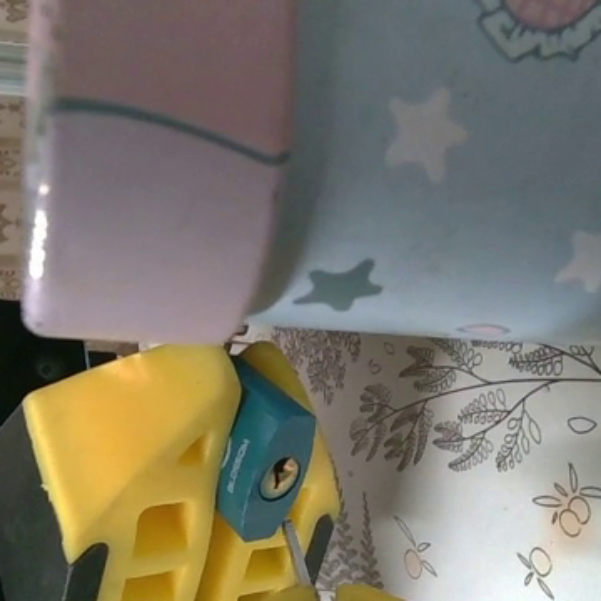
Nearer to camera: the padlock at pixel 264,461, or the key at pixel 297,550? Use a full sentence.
Of the padlock at pixel 264,461 and the key at pixel 297,550, the shallower in depth is the padlock.
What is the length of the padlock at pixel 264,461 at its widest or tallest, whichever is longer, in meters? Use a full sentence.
At full length, the padlock at pixel 264,461 measures close to 0.027 m.
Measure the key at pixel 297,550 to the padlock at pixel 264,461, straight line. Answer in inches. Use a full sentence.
The key at pixel 297,550 and the padlock at pixel 264,461 sit about 1.2 in from each other.
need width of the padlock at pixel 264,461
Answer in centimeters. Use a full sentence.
To grasp the padlock at pixel 264,461, the gripper must open about 1.4 cm.
